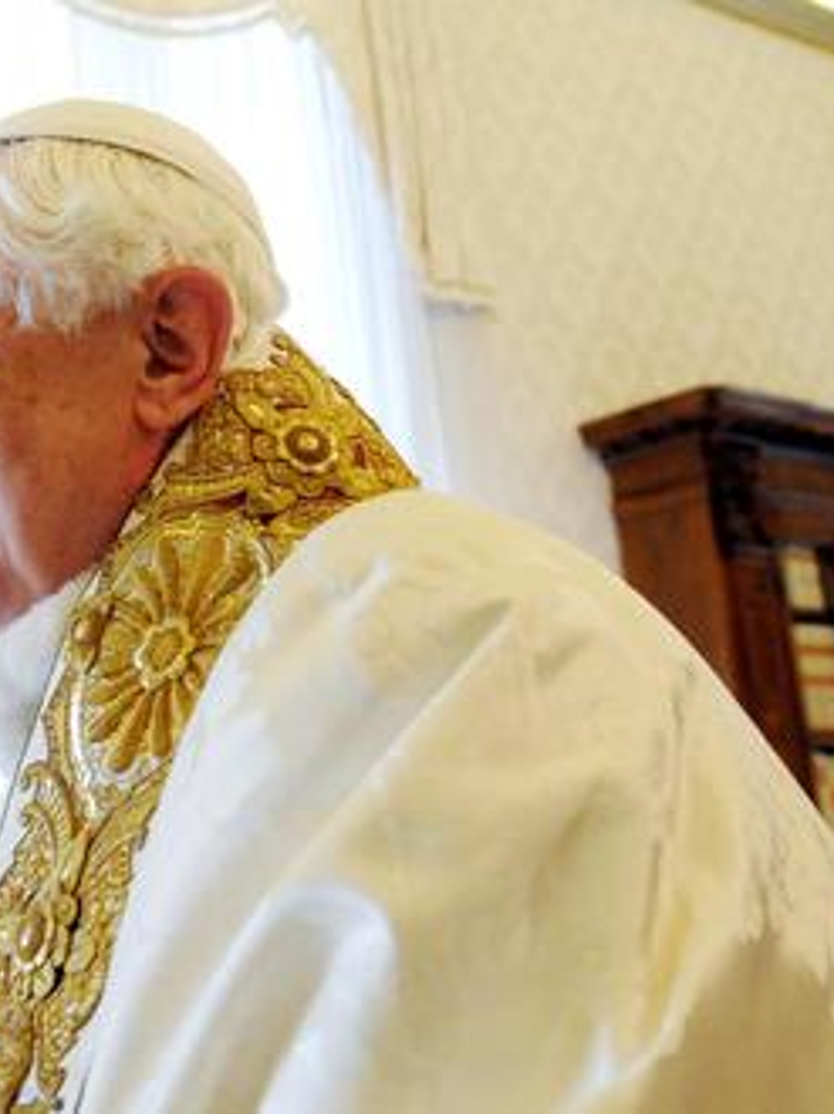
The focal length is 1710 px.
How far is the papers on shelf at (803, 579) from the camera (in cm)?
550.0
